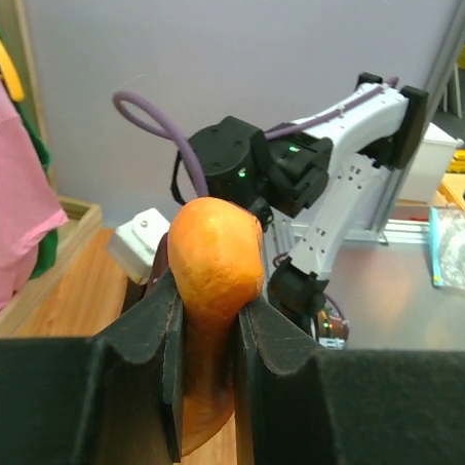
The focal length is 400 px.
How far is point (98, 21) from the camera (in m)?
0.69
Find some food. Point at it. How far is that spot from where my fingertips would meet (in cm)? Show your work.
Where the fingertips would meet: at (210, 272), depth ~ 14.9 cm
Food: at (214, 236), depth ~ 10.3 cm
Ahead = object depth - fingertip depth = 10.3 - 14.9 = -4.6 cm
Right of the fingertips ~ 0.1 cm
Down from the fingertips ~ -1.5 cm
Straight-line distance = sqrt(ahead**2 + right**2 + down**2) = sqrt((-4.6)**2 + 0.1**2 + (-1.5)**2) = 4.8 cm
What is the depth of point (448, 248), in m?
0.91
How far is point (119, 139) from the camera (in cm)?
83.1
